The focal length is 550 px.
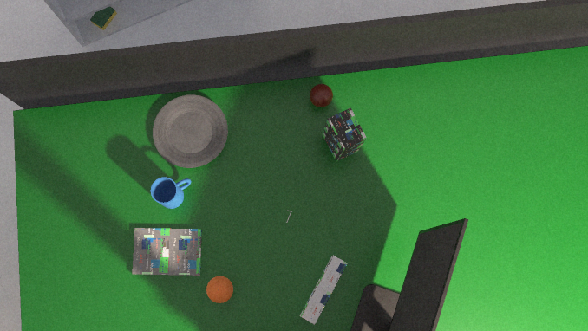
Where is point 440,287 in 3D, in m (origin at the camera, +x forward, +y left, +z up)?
(1.133, -0.298, -0.249)

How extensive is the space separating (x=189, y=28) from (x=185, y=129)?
97.5 cm

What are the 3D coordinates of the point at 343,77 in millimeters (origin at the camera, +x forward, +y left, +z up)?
(1631, -145, 258)

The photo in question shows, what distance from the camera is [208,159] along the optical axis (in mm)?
1548

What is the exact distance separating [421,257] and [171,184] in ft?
2.32

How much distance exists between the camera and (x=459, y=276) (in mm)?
1532

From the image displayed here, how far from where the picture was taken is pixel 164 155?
5.063 ft

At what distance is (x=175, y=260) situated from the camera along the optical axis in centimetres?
149.1

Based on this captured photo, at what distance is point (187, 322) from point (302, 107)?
0.69 meters

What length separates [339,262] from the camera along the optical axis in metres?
1.49

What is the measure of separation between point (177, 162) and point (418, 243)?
0.69 meters

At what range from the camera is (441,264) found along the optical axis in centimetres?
118.2

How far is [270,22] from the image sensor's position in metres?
2.42

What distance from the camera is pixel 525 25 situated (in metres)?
1.56

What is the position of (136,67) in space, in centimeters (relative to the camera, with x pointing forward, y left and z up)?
(147.7, 42.9, 26.8)

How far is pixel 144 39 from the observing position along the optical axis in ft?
7.82
